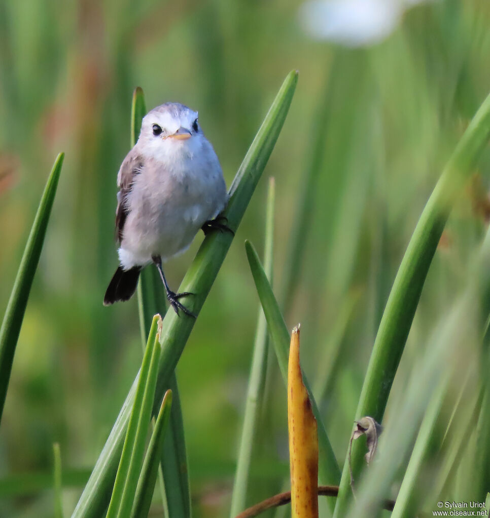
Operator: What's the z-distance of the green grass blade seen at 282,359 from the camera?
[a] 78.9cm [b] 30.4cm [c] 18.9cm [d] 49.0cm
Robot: [d] 49.0cm
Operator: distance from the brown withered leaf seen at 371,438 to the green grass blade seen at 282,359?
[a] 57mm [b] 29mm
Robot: [a] 57mm
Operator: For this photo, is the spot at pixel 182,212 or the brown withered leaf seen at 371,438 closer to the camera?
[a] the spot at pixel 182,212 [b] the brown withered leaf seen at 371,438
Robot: [b] the brown withered leaf seen at 371,438
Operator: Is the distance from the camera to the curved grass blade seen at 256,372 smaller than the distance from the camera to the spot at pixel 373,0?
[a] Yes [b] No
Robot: [a] Yes
